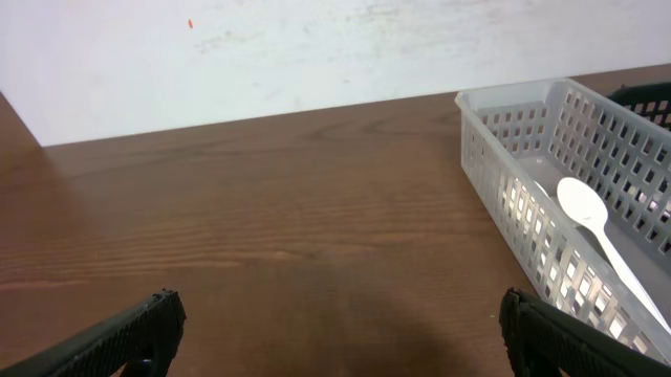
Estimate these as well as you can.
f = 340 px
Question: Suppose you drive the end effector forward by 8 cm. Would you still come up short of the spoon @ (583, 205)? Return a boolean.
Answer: True

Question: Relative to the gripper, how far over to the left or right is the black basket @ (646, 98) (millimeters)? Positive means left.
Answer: -311

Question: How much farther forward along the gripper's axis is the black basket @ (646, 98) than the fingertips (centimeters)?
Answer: 27.6

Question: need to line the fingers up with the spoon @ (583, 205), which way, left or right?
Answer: right

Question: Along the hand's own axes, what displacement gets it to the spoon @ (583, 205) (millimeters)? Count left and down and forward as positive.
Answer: [-230, 81, 207]

